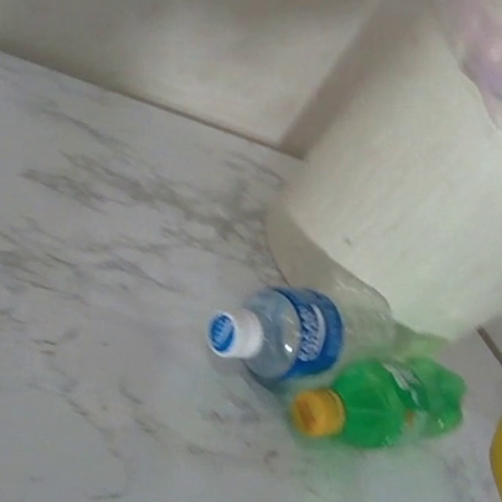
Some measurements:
### What lateral correction lines the TCP up with the green bottle @ (x=383, y=402)? Use inches.
right by 4.7 in

### What lateral offset do the fingertips have to make up to be aligned with the blue-capped bottle @ (x=289, y=332)? Use inches.
right by 2.2 in

### Ignoring left-right and up-down, how far ahead of the fingers along the gripper's axis is the green bottle @ (x=383, y=402)? Use inches.
8.4 in

### Tell me how much farther the gripper must advance to line up with the blue-capped bottle @ (x=289, y=332). Use inches.
9.3 in

